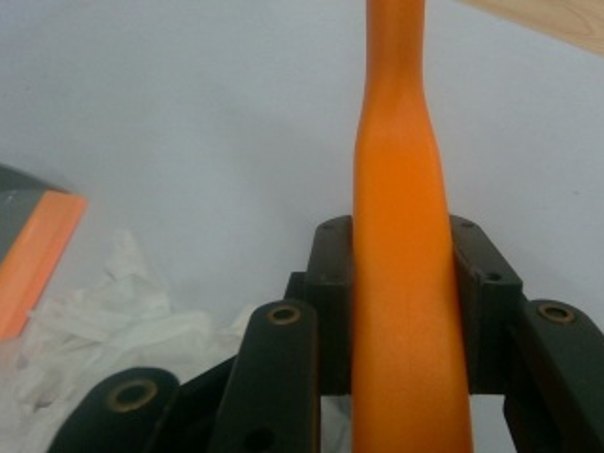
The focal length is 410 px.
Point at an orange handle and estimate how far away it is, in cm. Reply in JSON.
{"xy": [410, 374], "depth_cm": 7.5}
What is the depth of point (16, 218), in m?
0.18
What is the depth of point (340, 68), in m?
0.23
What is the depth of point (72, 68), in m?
0.24
